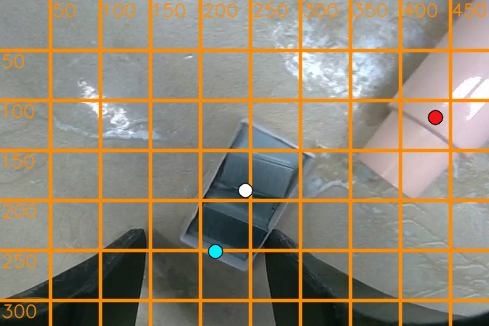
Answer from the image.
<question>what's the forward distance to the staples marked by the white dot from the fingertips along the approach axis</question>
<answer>It's 0.013 m.</answer>
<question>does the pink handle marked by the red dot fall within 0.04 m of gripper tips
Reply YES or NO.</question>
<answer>NO</answer>
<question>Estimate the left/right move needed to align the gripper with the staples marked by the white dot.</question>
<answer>0.017 m to the right or so.</answer>
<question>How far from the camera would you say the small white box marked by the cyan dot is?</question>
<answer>Maybe 0.155 m.</answer>
